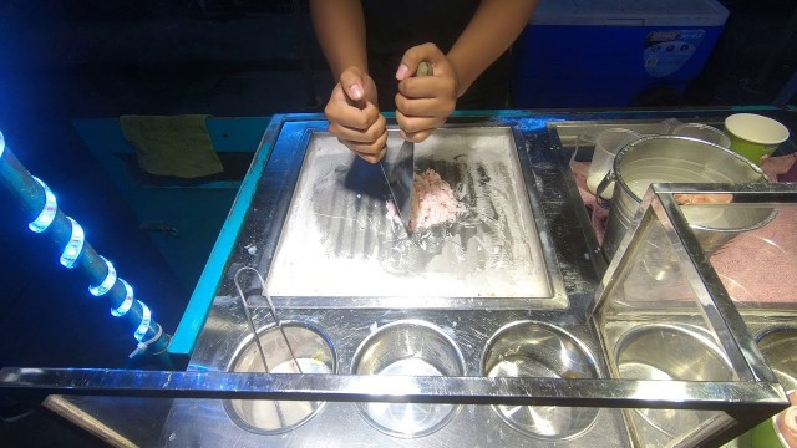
How much further from the camera does the metal spatula at (402,168) appear to be than the metal bowl at (539,362)? Round it. Reply in plain English. Answer: The distance from the camera to the metal spatula at (402,168) exceeds that to the metal bowl at (539,362) by 11 cm.
The plastic cup at (607,157) — depth? Round it. Reply in plain English. Answer: The camera sees the plastic cup at (607,157) at a depth of 65 cm.
how far away is the spot at pixel (248,266) from the camera in this shot
Round it. Reply in plain English. Answer: As far as I can tell, the spot at pixel (248,266) is 56 cm from the camera.
what is distance of the round metal container at (681,171) to the camera
Round it. Reply in plain English. Answer: The camera is separated from the round metal container at (681,171) by 60 cm.
Give me the range from the camera to the green cloth at (172,144). Round it. Reply in plain English. Answer: From the viewpoint of this photo, the green cloth at (172,144) is 92 cm away.
Is the distance from the camera to the spot at pixel (55,321) smaller than the distance from the camera to the spot at pixel (536,264)? (yes/no) Answer: no
i need the depth for the spot at pixel (181,187)
Round it. Reply in plain English. Answer: As far as I can tell, the spot at pixel (181,187) is 99 cm from the camera.
What distance separates the green cloth at (172,144) from the metal spatula at (402,168)? Round it. Reply in plain English. Answer: The estimated distance from the metal spatula at (402,168) to the green cloth at (172,144) is 51 cm.
